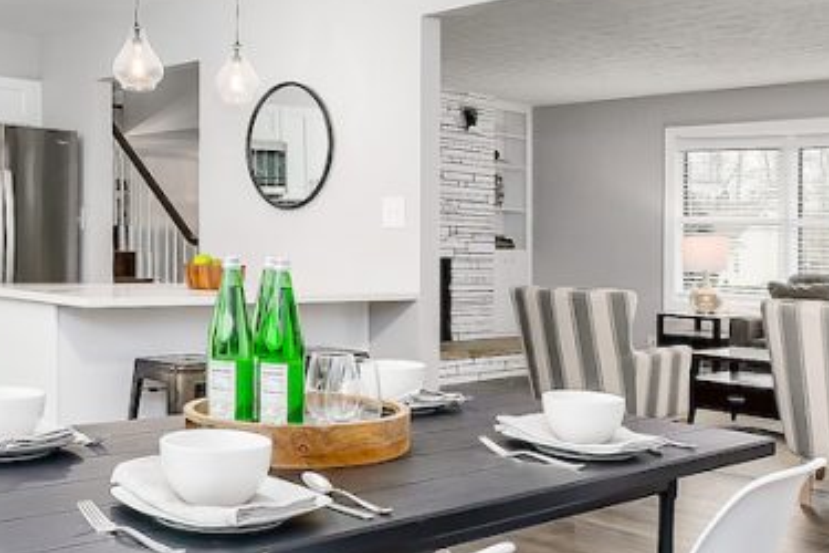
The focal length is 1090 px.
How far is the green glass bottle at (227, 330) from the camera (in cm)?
177.1
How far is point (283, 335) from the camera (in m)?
1.748
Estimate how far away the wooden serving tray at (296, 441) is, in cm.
166.7
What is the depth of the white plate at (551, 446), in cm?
175.7
